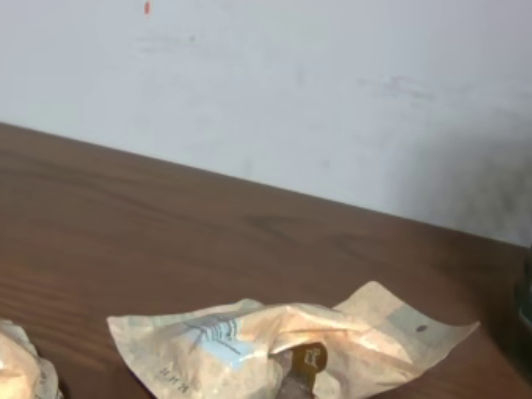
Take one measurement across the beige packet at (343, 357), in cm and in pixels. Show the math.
Physical size ≈ 19.5 cm
Opposite edges: (145, 385), (461, 342)
Size in pixels = √((461 - 145)² + (385 - 342)²) = 319 px
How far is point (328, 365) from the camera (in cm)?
32.6
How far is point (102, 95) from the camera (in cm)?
60.3
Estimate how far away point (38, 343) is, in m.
0.336
